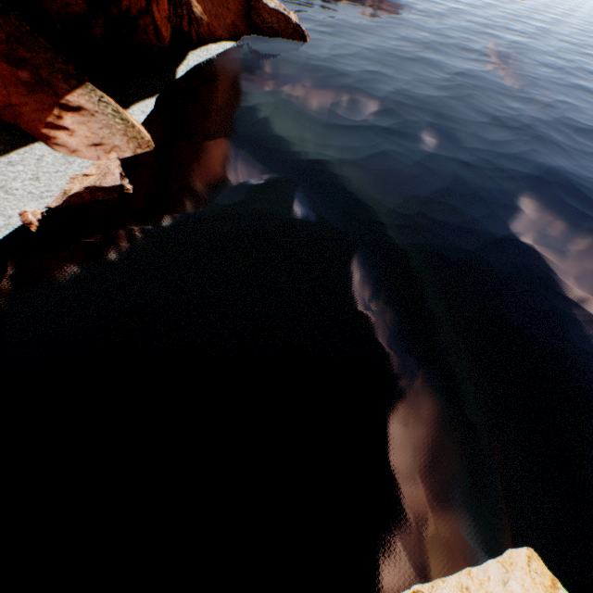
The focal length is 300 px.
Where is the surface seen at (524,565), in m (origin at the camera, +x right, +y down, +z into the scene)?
(4.70, 5.54, 6.10)

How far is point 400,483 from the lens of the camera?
6.77 m

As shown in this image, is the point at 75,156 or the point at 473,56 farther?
the point at 473,56

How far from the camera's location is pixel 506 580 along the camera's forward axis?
5859mm

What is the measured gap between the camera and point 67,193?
33.3 ft

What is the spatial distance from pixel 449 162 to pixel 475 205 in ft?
12.8

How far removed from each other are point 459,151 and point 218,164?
1459 cm

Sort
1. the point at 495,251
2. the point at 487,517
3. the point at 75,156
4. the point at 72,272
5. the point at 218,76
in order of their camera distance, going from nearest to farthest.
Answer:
the point at 487,517, the point at 72,272, the point at 75,156, the point at 495,251, the point at 218,76

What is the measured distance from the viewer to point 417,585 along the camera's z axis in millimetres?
5770

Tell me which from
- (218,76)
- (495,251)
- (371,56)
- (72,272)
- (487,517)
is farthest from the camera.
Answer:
(371,56)

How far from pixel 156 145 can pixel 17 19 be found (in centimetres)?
626

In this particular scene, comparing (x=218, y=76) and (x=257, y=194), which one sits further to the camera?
(x=218, y=76)

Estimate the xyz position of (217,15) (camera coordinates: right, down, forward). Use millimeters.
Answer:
(-5932, -21058, 22203)

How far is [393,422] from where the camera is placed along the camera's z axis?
756 centimetres

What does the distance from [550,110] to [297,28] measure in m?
23.6

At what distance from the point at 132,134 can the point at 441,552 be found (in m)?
17.0

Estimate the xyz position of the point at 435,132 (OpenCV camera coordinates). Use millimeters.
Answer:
(9046, -10609, 19234)

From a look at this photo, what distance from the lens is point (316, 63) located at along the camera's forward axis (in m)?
23.5

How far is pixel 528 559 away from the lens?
6215mm

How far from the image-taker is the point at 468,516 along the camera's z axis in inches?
261

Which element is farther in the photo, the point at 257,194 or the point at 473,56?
the point at 473,56

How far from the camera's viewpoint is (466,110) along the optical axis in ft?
74.8

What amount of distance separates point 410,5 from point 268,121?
5527 cm
